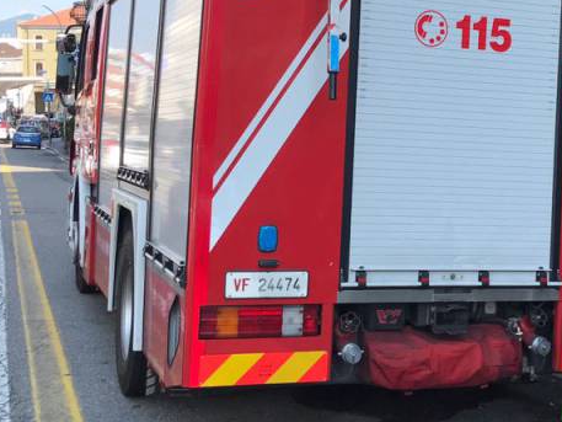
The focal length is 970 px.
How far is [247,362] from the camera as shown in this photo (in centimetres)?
445

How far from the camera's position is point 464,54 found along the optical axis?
456 centimetres

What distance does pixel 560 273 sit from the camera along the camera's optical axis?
15.5ft

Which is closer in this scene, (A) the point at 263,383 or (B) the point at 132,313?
(A) the point at 263,383

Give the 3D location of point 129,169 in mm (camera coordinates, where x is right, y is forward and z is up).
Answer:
(-940, 6274, 269)

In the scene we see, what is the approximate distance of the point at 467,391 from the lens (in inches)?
236

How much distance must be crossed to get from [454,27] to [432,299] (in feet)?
4.27

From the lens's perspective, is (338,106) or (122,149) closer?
(338,106)

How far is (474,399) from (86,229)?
4148mm

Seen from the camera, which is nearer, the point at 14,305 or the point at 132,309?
the point at 132,309

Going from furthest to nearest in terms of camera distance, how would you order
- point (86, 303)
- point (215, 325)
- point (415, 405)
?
1. point (86, 303)
2. point (415, 405)
3. point (215, 325)

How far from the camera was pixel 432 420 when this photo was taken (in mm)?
5456

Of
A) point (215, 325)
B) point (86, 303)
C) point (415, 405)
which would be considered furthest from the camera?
point (86, 303)

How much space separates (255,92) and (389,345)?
4.33 ft

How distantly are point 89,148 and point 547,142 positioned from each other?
5.04m

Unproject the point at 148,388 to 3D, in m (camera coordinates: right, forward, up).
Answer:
(-0.78, 6.05, -1.06)

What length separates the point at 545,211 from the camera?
470 cm

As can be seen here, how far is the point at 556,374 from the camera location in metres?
4.94

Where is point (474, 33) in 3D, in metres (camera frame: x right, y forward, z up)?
(0.92, 4.55, 0.85)

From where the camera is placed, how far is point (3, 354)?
24.1ft

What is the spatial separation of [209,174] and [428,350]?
1.30 m

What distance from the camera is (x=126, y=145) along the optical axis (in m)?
6.51

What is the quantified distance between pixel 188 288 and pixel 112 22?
3981 millimetres
